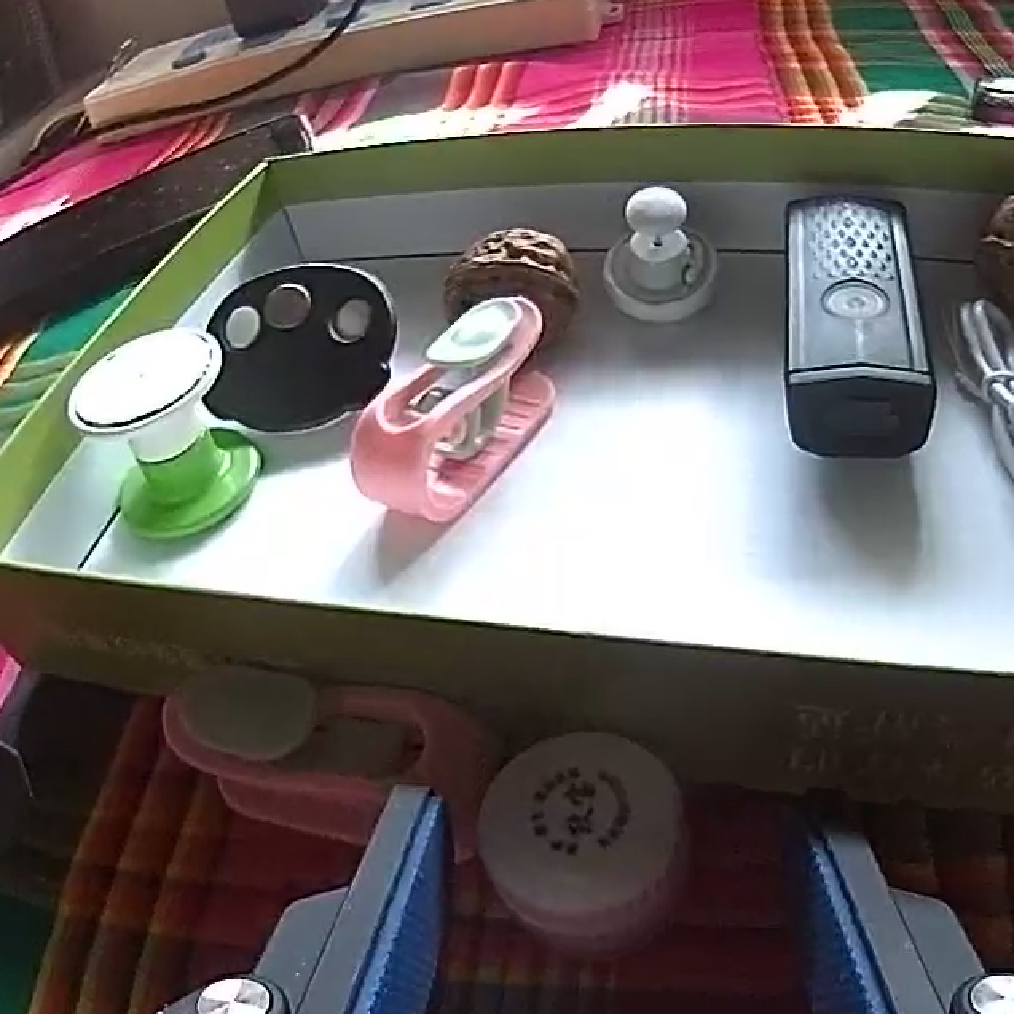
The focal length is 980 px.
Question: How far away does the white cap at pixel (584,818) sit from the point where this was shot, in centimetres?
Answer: 12.1 cm

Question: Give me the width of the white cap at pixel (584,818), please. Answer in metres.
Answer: 0.026 m

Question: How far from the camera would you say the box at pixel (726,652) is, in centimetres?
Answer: 11.1 cm

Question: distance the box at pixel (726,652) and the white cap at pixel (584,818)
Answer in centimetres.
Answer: 2.9 cm

